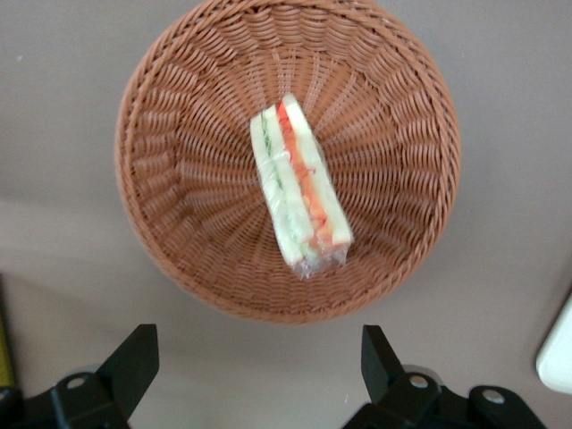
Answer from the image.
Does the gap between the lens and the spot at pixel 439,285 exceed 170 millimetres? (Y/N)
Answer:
Y
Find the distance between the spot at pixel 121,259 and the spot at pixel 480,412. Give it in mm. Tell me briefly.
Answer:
399 millimetres
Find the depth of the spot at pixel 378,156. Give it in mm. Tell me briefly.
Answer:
Looks like 329 millimetres.
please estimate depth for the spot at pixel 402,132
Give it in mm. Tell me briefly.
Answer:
The depth is 319 millimetres.
